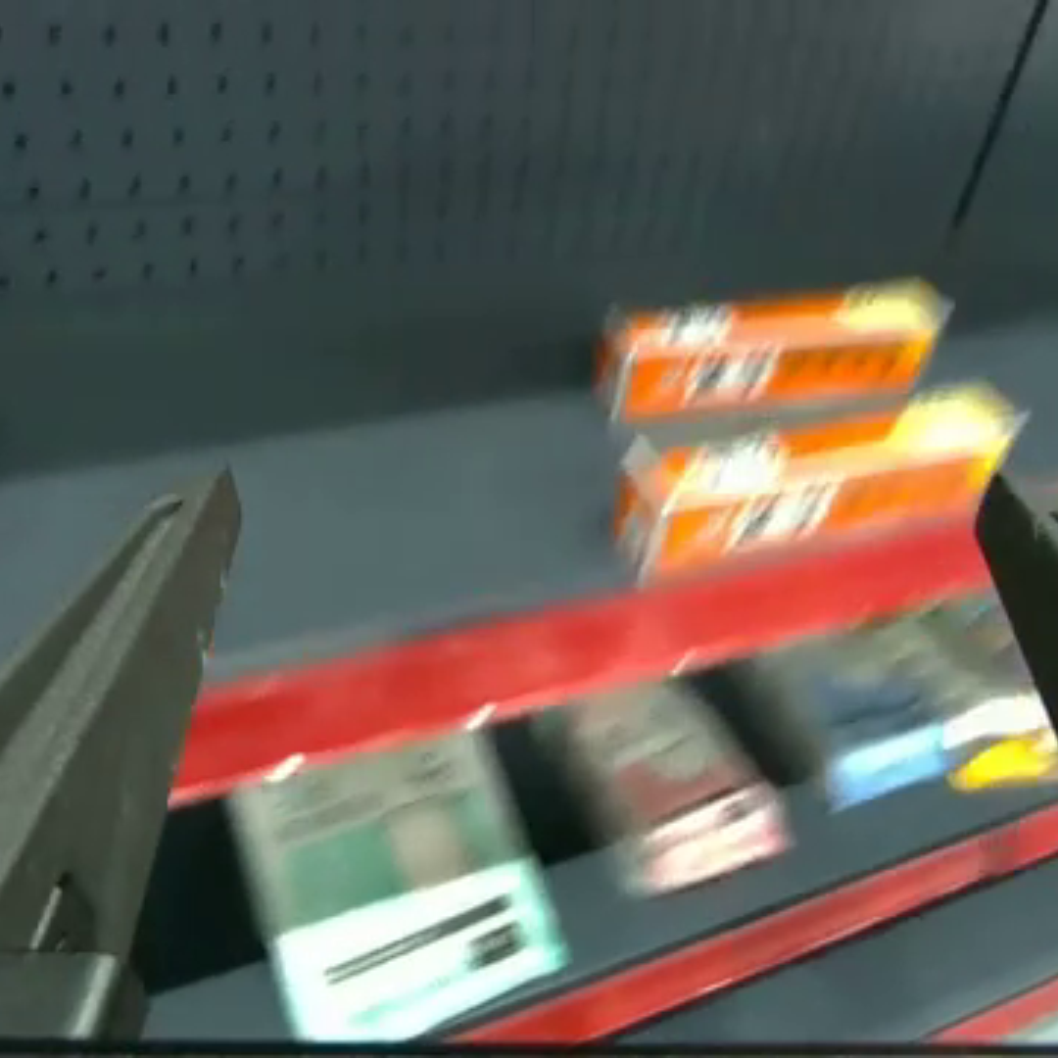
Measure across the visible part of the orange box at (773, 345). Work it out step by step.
Physical size ≈ 5.6 cm
Edge pixels: (768, 300), (781, 405)
Size in the image = √((781 − 768)² + (405 − 300)²) = 106 px
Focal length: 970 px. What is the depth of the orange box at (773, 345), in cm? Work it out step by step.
Depth = focal length × physical size / size in the image = 970 × 5.6 / 106 = 51.2 cm
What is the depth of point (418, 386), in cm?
50.3
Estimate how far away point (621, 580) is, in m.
0.403
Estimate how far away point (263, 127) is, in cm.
52.0
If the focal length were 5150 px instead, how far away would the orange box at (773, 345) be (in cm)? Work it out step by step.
Depth = focal length × physical size / size in the image = 5150 × 5.6 / 106 = 272.1 cm
